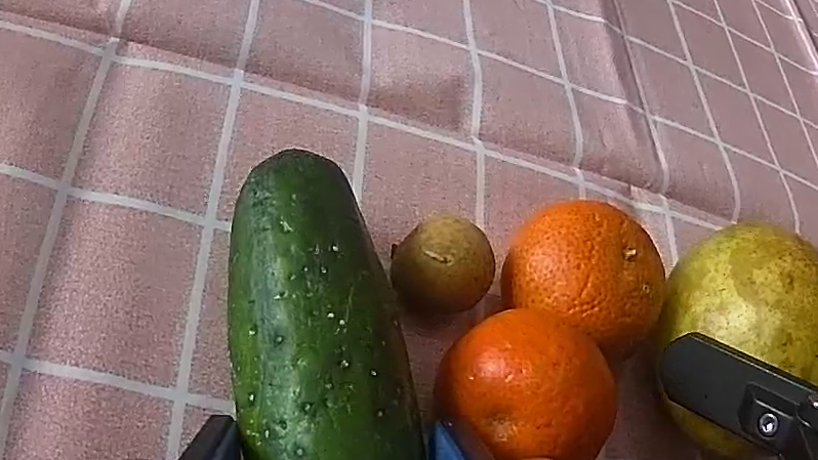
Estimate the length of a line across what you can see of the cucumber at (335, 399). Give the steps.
Actual size ≈ 3.4 cm
Endpoints: (235, 412), (414, 390)
Apparent size = √((414 − 235)² + (412 − 390)²) = 180 px
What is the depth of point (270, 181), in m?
0.166
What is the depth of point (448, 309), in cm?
19.1
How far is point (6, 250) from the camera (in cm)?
17.1
